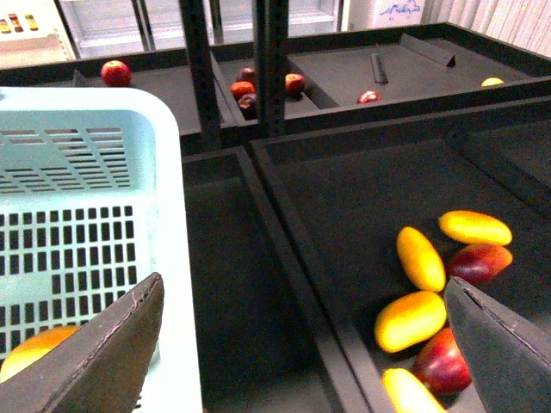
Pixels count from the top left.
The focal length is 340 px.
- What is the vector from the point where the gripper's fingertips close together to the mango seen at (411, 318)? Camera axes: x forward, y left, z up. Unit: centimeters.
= (35.9, -17.6, -12.3)
